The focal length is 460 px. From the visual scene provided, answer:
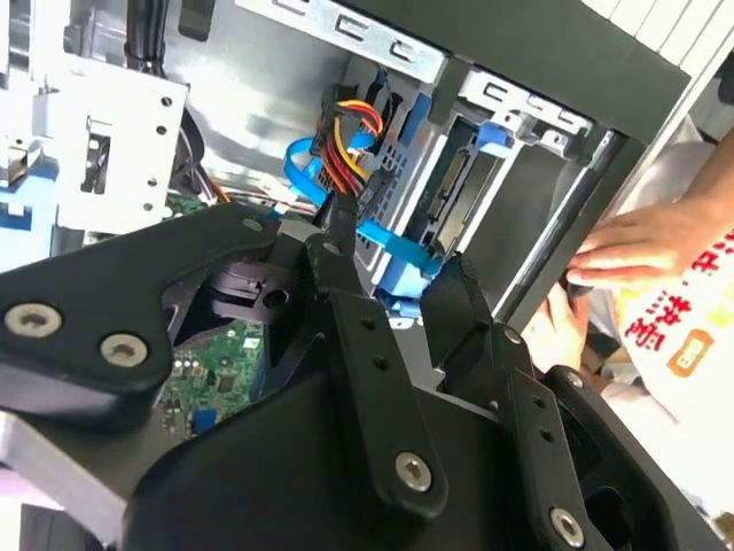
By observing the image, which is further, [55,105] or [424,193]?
[424,193]

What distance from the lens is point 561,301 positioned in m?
0.493

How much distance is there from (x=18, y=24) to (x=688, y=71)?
55.2cm

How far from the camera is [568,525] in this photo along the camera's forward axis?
66 mm

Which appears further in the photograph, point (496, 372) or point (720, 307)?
point (720, 307)

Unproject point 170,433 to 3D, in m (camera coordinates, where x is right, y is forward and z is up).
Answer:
(-0.028, 0.066, -0.023)

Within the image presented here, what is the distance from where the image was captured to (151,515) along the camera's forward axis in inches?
1.98

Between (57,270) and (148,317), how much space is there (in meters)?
0.016

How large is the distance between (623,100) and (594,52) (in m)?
0.033

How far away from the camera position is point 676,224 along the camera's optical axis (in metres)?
0.474

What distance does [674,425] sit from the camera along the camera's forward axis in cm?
67.8

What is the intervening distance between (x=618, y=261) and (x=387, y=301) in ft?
1.050

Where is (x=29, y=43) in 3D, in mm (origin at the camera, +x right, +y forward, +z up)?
(-99, 132, 68)

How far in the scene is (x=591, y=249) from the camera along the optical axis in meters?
0.482

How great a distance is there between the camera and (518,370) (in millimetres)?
109

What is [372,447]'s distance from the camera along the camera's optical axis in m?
0.063

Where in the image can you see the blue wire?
(384, 243)

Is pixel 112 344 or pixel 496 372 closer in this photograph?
pixel 112 344
